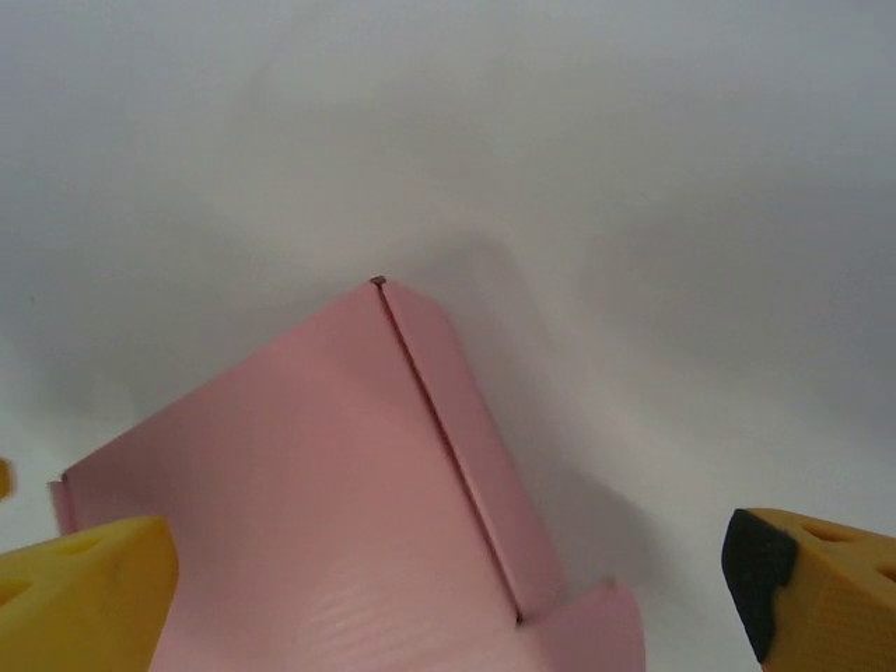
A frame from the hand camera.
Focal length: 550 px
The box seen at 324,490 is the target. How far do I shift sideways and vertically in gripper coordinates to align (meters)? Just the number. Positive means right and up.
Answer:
-0.036, -0.030
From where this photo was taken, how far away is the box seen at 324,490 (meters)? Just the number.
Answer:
0.149
